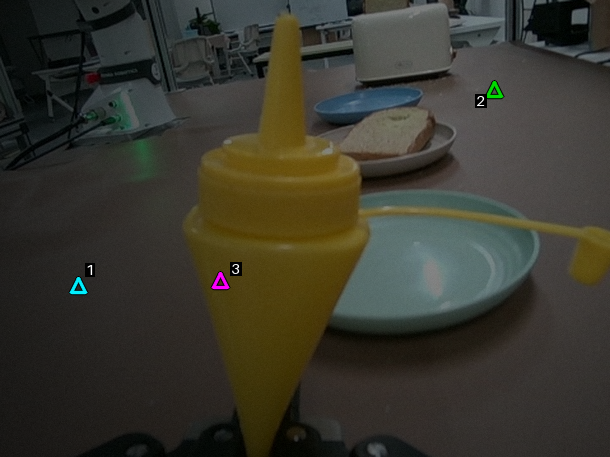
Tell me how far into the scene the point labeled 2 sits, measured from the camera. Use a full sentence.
In camera coordinates, the point labeled 2 has a depth of 936 millimeters.
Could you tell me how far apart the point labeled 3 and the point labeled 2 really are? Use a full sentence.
As the crow flies, the point labeled 3 to the point labeled 2 is 954 millimeters.
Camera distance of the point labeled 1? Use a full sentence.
The camera sees the point labeled 1 at a depth of 438 millimeters.
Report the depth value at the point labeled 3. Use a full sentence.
The point labeled 3 has a depth from the camera of 107 millimeters.
